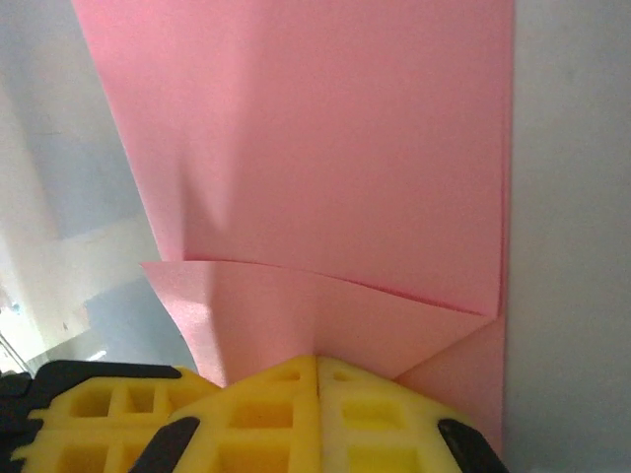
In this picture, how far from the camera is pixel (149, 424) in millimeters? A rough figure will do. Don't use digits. one hundred three millimetres
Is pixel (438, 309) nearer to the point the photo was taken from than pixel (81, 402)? yep
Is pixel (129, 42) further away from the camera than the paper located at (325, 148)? yep
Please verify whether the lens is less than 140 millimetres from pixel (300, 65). yep
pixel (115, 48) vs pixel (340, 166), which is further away pixel (115, 48)
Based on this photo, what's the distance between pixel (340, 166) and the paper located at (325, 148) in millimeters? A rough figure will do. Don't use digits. four millimetres
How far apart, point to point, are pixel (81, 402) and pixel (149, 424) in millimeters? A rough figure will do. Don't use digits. twenty millimetres
